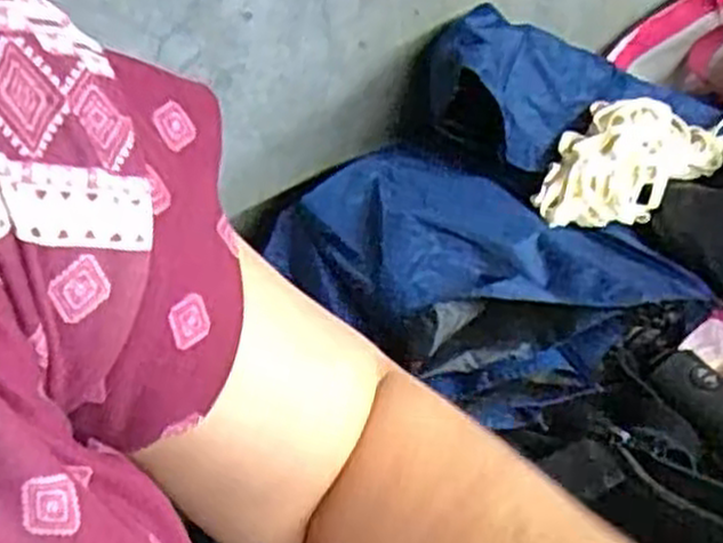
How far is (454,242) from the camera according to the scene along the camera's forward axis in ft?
1.500

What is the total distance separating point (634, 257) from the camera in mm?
467

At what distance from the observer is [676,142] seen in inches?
20.40

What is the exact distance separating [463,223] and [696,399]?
0.480ft

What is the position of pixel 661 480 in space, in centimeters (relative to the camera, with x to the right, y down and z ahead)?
(13.3, 9.3, 38.1)

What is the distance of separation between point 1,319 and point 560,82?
1.408 ft

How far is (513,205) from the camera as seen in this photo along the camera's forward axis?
497 millimetres

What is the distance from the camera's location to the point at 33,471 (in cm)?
18.3

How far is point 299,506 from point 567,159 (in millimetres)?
301

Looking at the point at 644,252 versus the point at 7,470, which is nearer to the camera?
the point at 7,470

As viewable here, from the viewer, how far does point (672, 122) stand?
1.715ft

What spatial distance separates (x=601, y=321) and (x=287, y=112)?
236mm

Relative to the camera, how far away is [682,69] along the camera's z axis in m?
0.650

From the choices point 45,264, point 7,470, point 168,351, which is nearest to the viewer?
point 7,470

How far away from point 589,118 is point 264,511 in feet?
1.167

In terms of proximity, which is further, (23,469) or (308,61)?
(308,61)

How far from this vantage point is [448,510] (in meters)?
0.259

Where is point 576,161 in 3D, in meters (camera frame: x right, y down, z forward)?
(0.122, -0.062, 0.501)

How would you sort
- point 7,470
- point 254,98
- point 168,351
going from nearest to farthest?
1. point 7,470
2. point 168,351
3. point 254,98

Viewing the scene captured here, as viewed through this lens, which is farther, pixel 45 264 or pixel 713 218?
pixel 713 218

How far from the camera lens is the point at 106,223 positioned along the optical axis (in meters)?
0.210

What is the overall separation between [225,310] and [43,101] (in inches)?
2.92

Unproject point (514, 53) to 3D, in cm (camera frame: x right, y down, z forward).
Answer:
(9.1, -12.9, 52.9)
